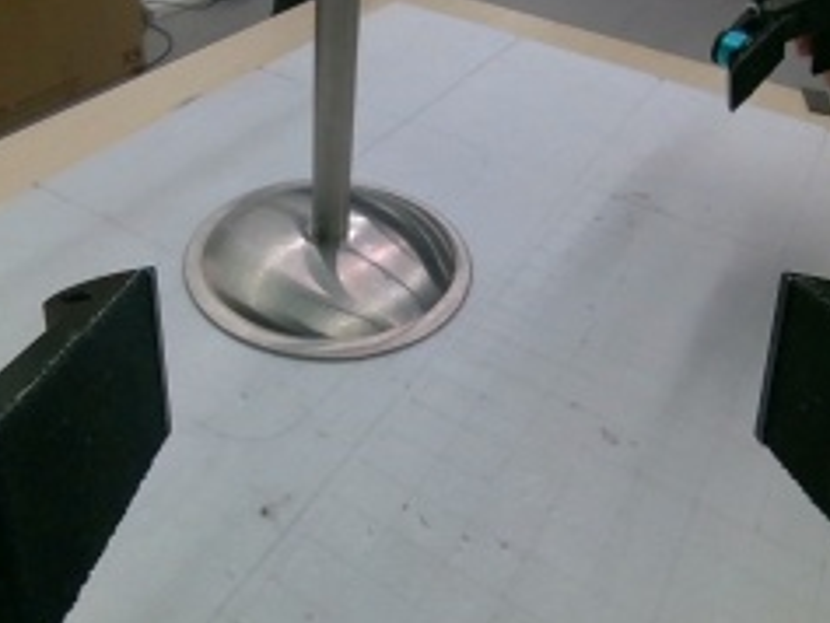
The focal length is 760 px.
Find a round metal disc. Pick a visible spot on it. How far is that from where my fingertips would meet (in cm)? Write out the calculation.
Where the fingertips would meet: at (454, 322), depth ≈ 11.4 cm
Round metal disc: at (330, 302), depth ≈ 37.1 cm
Ahead = object depth - fingertip depth = 37.1 - 11.4 = 25.7 cm
Right of the fingertips ≈ -3.8 cm
Down from the fingertips ≈ 0.7 cm
Distance = √(ahead² + right² + down²) = √(25.7² + (-3.8)² + 0.7²) = 26.0 cm
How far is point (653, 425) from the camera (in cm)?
33.0
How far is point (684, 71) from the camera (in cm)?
66.4
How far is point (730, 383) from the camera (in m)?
0.353
